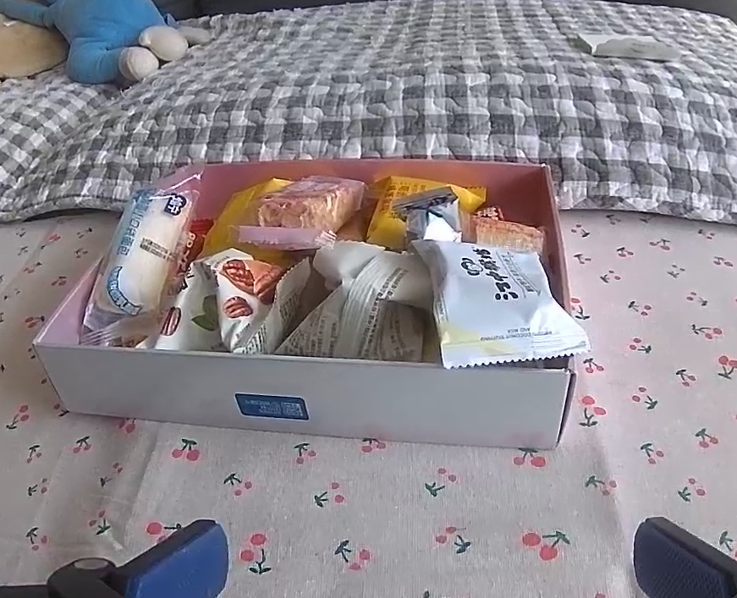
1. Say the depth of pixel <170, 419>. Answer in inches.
11.3 inches
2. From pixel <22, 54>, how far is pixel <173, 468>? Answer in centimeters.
76.0 centimeters
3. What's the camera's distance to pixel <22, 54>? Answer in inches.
29.4 inches
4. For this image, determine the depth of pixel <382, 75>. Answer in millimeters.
488 millimeters
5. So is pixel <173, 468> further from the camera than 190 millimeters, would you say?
yes
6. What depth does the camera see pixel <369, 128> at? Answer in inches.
17.7 inches
